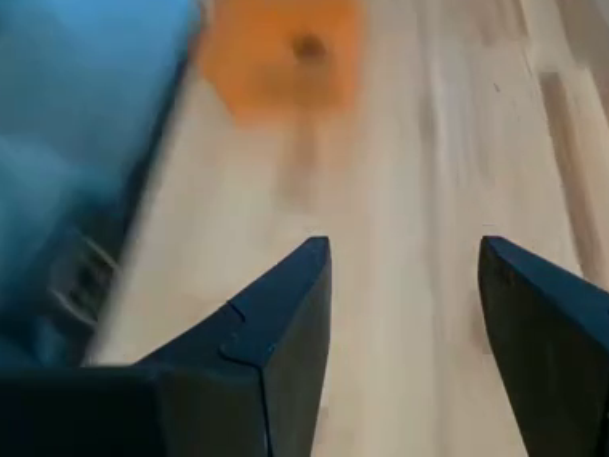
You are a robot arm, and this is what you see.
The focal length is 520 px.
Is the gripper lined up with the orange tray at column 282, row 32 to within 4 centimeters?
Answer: No.
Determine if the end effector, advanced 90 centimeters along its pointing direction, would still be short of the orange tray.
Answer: No.
